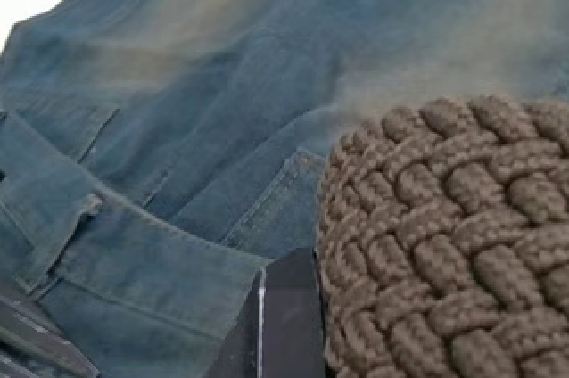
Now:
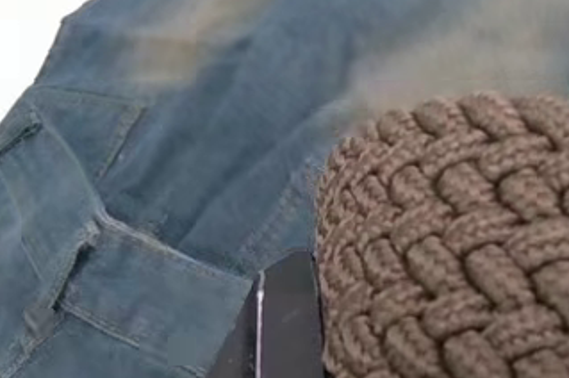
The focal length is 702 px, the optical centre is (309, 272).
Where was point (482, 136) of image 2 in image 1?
on the gripper
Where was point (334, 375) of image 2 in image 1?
on the gripper
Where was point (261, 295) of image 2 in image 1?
on the gripper
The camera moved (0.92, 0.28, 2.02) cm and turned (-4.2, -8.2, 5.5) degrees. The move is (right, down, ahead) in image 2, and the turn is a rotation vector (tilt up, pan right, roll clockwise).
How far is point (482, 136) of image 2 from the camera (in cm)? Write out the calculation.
In image 1: it moves with the camera, so can't triangulate
Estimated depth ≈ 6.8 cm
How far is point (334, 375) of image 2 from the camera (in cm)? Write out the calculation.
In image 1: it moves with the camera, so can't triangulate
Estimated depth ≈ 6.5 cm
